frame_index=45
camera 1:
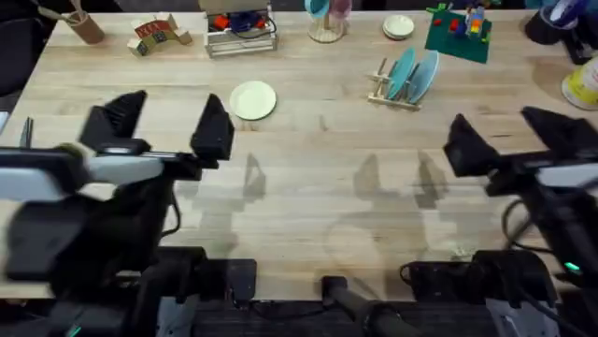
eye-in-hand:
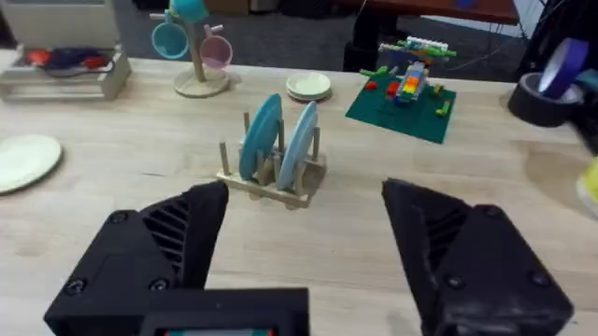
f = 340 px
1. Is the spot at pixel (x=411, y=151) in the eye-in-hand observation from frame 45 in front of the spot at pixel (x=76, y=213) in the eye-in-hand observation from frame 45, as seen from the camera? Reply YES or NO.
NO
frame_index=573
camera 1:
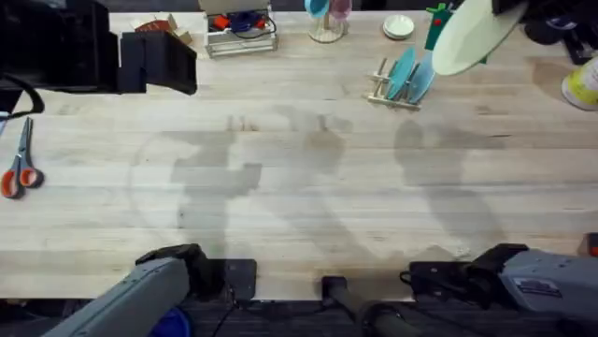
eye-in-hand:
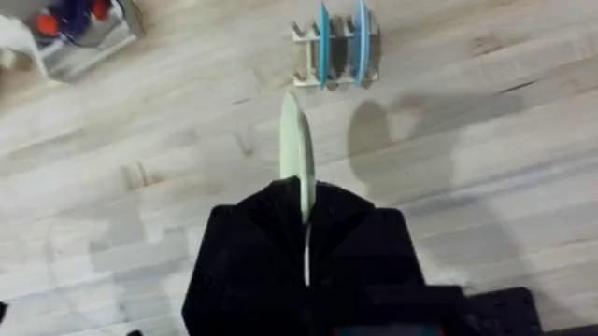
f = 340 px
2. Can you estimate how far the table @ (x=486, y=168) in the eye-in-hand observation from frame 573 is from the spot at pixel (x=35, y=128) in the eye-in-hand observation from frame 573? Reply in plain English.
Close to 78.7 centimeters.
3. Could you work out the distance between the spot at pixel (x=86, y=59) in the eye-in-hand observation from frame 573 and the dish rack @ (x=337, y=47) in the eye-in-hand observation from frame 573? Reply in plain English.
44.4 centimeters or so.
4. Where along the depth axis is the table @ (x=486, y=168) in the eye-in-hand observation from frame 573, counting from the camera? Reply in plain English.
It's 48.8 centimeters away.
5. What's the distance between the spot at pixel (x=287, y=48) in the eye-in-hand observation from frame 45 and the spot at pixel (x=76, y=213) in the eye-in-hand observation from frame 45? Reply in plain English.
Just about 241.7 centimeters.
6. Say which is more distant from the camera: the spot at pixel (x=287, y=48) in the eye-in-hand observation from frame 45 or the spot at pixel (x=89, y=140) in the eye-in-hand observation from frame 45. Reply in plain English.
Probably the spot at pixel (x=287, y=48) in the eye-in-hand observation from frame 45.
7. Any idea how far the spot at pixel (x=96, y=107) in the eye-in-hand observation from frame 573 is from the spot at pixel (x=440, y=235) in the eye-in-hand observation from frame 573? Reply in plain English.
Best guess: 62.1 centimeters.
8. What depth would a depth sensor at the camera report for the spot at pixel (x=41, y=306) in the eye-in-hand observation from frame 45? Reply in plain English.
Its depth is about 33.9 centimeters.
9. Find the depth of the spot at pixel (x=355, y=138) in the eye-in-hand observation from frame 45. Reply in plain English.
The camera is 53.5 centimeters from the spot at pixel (x=355, y=138) in the eye-in-hand observation from frame 45.
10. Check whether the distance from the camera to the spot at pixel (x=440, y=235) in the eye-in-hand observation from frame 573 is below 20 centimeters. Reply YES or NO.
NO
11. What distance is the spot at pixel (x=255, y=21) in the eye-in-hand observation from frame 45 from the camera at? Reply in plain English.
About 298.9 centimeters.
